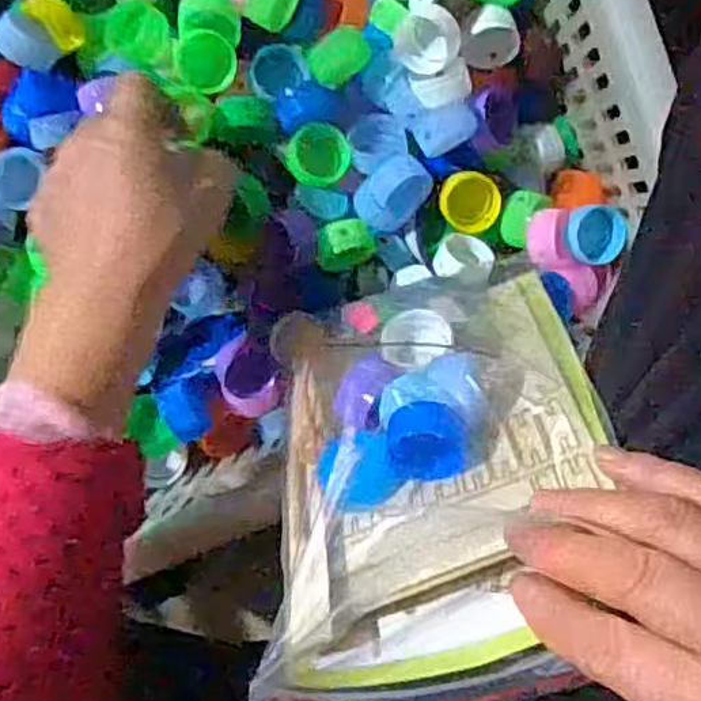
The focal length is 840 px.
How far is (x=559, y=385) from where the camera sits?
0.36 m

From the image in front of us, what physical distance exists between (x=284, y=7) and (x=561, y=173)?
17.8cm

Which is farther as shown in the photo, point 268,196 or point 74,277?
point 268,196

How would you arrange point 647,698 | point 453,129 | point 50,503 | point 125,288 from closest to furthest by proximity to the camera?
point 647,698 → point 50,503 → point 125,288 → point 453,129

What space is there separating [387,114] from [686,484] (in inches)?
10.35

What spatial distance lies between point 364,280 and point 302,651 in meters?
0.23

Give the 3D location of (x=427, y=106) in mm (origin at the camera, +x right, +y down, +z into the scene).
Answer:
(41, -128, 435)

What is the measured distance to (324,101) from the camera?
0.45m

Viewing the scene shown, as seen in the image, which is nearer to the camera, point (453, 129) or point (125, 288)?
point (125, 288)

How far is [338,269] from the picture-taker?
18.52 inches

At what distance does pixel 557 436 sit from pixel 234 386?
20.8 centimetres

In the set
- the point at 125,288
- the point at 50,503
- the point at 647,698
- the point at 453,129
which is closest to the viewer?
the point at 647,698

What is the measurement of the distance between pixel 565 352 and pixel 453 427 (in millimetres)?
72

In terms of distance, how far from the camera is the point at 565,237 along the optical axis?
449 mm

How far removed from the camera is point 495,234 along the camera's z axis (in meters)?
0.47

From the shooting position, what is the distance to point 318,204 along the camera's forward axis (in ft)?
1.53

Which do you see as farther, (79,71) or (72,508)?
(79,71)

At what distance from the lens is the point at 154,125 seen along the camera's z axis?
1.308ft

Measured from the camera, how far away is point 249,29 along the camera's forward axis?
45.0 cm

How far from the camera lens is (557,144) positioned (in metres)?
0.48

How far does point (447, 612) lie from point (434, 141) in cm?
24.3

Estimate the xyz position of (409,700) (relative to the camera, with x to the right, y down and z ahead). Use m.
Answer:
(0.020, 0.116, 0.284)

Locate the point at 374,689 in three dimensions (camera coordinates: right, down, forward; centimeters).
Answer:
(0.9, 11.3, 28.8)
